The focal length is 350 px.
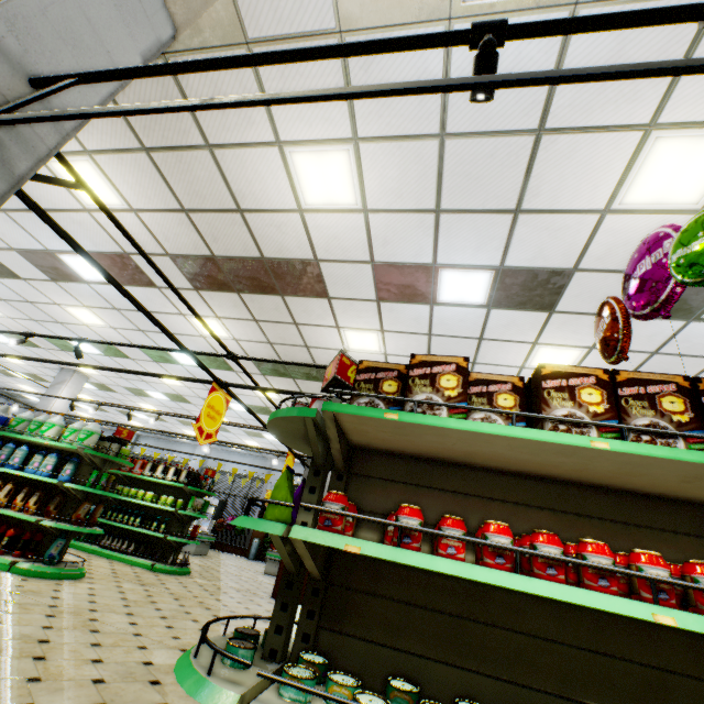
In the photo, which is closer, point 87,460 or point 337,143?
point 337,143

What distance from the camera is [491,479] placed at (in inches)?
81.8

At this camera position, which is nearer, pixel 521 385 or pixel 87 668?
pixel 521 385

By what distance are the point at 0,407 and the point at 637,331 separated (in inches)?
460

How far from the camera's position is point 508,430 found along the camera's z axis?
1.60 m

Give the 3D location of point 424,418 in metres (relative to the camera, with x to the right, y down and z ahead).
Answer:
(0.35, 0.32, 1.69)

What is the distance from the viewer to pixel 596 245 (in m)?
4.22

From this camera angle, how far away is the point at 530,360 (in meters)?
6.56

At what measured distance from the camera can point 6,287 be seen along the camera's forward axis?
8336 mm

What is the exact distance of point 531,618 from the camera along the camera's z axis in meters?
1.73

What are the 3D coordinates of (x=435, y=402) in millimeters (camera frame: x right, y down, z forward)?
(418, 252, 1772)

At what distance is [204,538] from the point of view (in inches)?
552

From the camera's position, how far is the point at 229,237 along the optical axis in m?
5.35

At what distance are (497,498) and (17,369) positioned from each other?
1933 centimetres

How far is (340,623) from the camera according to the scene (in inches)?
72.2

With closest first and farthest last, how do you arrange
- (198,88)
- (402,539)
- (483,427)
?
(402,539) < (483,427) < (198,88)

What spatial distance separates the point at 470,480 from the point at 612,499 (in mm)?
745

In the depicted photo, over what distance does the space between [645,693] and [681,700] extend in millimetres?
138

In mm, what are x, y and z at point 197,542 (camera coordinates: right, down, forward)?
(-3965, 4897, 9031)

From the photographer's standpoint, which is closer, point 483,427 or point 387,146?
point 483,427

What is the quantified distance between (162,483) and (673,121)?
11.9 m

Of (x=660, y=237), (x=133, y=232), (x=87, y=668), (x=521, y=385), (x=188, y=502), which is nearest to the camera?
(x=521, y=385)

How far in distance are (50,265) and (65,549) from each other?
536 cm
